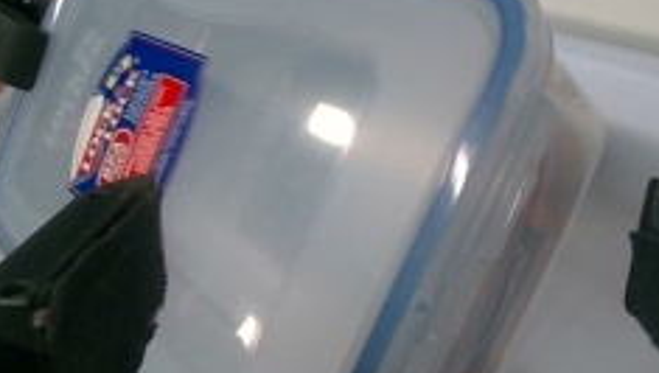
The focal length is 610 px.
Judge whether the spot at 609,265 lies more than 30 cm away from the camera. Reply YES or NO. NO
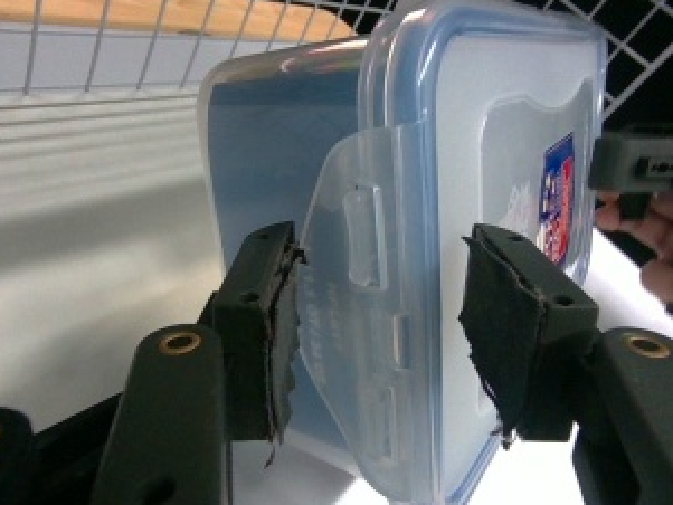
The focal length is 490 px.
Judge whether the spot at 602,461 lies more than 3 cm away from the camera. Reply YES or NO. YES
